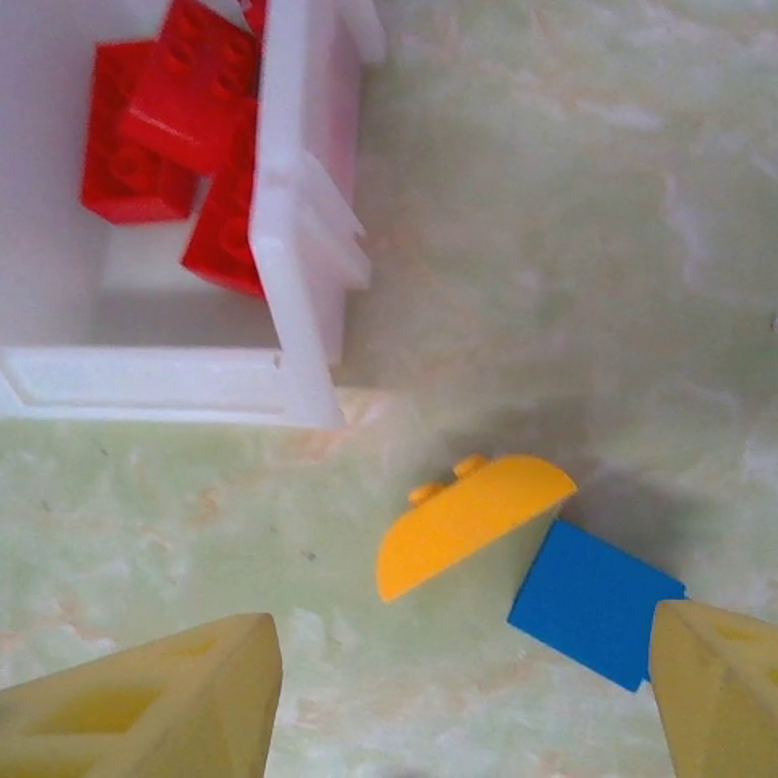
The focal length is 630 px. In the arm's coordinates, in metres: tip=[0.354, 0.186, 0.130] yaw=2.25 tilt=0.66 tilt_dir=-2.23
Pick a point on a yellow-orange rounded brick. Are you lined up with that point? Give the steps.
Yellow-orange rounded brick: pixel (472, 519)
Spot straight below the gripper: (516, 582)
Gap right in the picture ≈ -0.011 m
Gap up in the picture ≈ 0.018 m
Picture right, in the arm's axes = (cos(yaw), sin(yaw)) = (cos(2.25), sin(2.25)) = (-0.628, 0.778)
Picture up, in the arm's axes = (-sin(yaw), cos(yaw)) = (-0.778, -0.628)
Move = gap right * picture right + gap up * picture up = -0.011 * (-0.628, 0.778) + 0.018 * (-0.778, -0.628) = (-0.007, -0.020) m
New position = tip + move = (0.354, 0.186) + (-0.007, -0.020) = (0.347, 0.166) m
Length of the move = sqrt((-0.007)^2 + (-0.020)^2) = 0.021 m
Lined up (within 0.02 m)? 0.021 >= 0.02, so no
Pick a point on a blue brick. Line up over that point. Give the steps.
Blue brick: pixel (594, 603)
Spot straight below the gripper: (516, 582)
Gap right in the picture ≈ 0.020 m
Gap up in the picture ≈ -0.005 m
Picture right, in the arm's axes = (cos(yaw), sin(yaw)) = (cos(2.25), sin(2.25)) = (-0.628, 0.778)
Picture up, in the arm's axes = (-sin(yaw), cos(yaw)) = (-0.778, -0.628)
Move = gap right * picture right + gap up * picture up = 0.020 * (-0.628, 0.778) + (-0.005) * (-0.778, -0.628) = (-0.009, 0.019) m
New position = tip + move = (0.354, 0.186) + (-0.009, 0.019) = (0.345, 0.205) m
Length of the move = sqrt((-0.009)^2 + 0.019^2) = 0.021 m
Lined up before moving (within 0.02 m)? 0.021 >= 0.02, so no
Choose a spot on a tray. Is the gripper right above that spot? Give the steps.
Tray: pixel (305, 243)
Spot straight below the gripper: (516, 582)
Gap right in the picture ≈ -0.048 m
Gap up in the picture ≈ 0.089 m
Picture right, in the arm's axes = (cos(yaw), sin(yaw)) = (cos(2.25), sin(2.25)) = (-0.628, 0.778)
Picture up, in the arm's axes = (-sin(yaw), cos(yaw)) = (-0.778, -0.628)
Move = gap right * picture right + gap up * picture up = -0.048 * (-0.628, 0.778) + 0.089 * (-0.778, -0.628) = (-0.039, -0.093) m
New position = tip + move = (0.354, 0.186) + (-0.039, -0.093) = (0.315, 0.093) m
Length of the move = sqrt((-0.039)^2 + (-0.093)^2) = 0.101 m
Lined up (within 0.02 m)? 0.101 >= 0.02, so no
